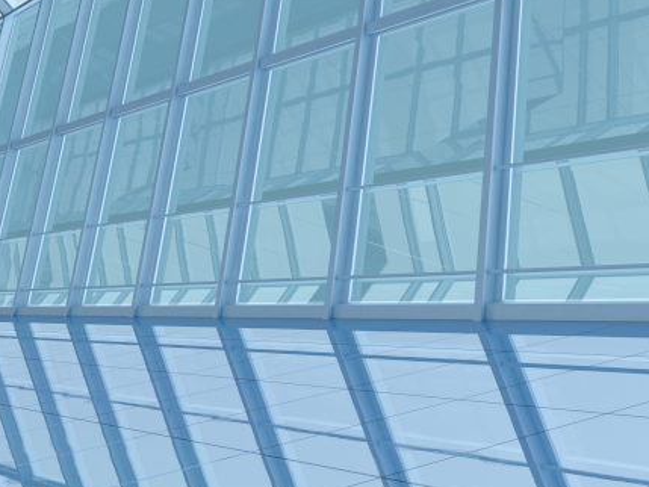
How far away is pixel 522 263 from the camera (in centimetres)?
4444

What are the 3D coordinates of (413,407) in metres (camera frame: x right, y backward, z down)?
(0.39, -6.11, 0.65)

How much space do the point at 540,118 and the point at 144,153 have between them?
1630cm

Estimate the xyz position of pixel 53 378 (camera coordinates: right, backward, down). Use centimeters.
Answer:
(-179, -945, 82)

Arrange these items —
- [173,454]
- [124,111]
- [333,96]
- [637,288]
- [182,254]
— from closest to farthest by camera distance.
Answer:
[173,454] → [124,111] → [182,254] → [333,96] → [637,288]

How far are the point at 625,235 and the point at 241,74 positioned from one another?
36.2 meters

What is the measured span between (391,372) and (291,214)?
29.8 metres

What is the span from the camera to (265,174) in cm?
3667

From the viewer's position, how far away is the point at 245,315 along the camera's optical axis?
1222 cm

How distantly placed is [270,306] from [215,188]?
78.5 ft

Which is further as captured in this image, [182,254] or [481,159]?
[481,159]

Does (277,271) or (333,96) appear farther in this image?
(333,96)

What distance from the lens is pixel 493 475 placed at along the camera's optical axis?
4.58m

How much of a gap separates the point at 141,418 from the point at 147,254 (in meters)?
7.52

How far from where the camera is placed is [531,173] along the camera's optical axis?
45.0m

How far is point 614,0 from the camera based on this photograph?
48.5m

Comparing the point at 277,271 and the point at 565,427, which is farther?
the point at 277,271

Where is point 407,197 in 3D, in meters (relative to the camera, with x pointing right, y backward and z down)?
(2.51, -40.78, -1.33)

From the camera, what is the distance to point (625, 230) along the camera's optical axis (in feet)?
156

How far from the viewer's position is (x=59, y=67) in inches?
1460

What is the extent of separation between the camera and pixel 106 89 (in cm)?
3574

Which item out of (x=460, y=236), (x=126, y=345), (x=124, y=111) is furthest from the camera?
(x=460, y=236)

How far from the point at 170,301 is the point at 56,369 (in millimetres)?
24375
